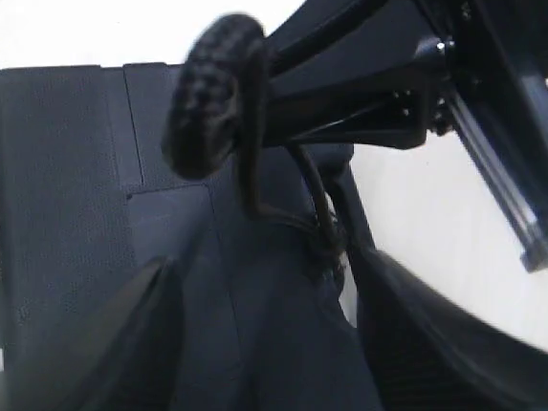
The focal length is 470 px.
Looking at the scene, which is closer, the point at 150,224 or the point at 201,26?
the point at 150,224

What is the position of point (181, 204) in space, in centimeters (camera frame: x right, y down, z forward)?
(-5.1, -0.1, 25.7)

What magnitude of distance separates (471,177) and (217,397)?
10.46 inches

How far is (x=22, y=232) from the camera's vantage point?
231 millimetres

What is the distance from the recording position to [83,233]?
0.239m

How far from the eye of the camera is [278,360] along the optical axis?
24.9 centimetres

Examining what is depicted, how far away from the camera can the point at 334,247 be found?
26.4 centimetres

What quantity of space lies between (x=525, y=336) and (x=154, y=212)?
0.288m

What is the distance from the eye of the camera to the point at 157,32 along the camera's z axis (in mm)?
343

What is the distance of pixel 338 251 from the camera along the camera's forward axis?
0.871 feet

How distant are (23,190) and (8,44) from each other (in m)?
0.136

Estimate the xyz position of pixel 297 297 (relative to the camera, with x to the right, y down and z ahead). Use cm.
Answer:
(1.3, 5.0, 26.1)

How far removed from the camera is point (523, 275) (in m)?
0.372

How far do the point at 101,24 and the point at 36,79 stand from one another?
0.342ft

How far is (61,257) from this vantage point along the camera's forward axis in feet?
0.767

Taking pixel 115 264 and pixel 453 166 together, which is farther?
pixel 453 166

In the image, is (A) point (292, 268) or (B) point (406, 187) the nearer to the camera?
(A) point (292, 268)
